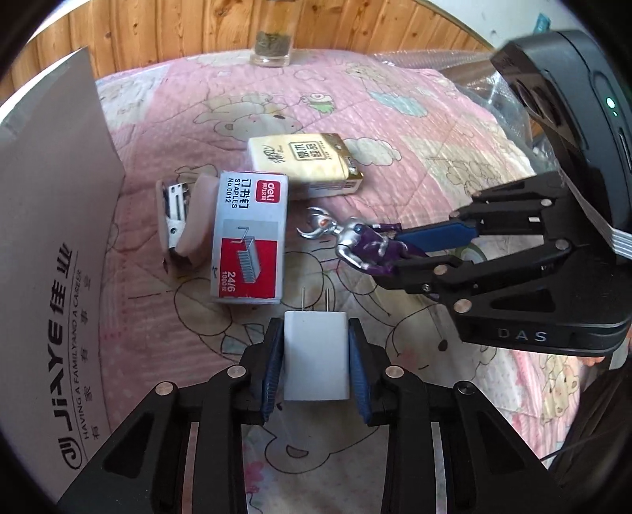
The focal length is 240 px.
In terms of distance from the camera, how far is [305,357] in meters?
0.103

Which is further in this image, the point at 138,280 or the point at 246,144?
the point at 246,144

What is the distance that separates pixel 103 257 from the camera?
11.8cm

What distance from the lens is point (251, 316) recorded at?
128 millimetres

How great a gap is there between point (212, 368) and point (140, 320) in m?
0.051

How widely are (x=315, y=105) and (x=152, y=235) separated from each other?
8.87 inches

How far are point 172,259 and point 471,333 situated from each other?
0.483ft

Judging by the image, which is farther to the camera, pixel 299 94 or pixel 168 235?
pixel 299 94

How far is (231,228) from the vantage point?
0.119 metres

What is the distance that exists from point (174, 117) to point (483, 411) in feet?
1.032

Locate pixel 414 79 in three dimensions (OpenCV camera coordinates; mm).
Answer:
(234, -422, 409)

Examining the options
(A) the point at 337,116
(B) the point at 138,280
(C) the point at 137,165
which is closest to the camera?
(B) the point at 138,280

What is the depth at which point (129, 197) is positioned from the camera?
0.143 meters

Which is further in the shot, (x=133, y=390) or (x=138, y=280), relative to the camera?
(x=138, y=280)

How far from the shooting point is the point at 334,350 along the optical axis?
10.5 cm

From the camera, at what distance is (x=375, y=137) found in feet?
0.762

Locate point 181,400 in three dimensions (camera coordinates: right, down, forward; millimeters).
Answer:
(-45, 47, 65)

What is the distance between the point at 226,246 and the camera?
0.117 m

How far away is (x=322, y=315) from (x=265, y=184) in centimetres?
7.4

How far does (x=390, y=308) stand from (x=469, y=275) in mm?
64

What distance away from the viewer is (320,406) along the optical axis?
0.367ft

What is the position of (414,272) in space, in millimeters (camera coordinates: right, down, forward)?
(53, 5, 121)

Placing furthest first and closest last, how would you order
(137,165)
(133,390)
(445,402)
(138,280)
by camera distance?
(137,165), (138,280), (133,390), (445,402)
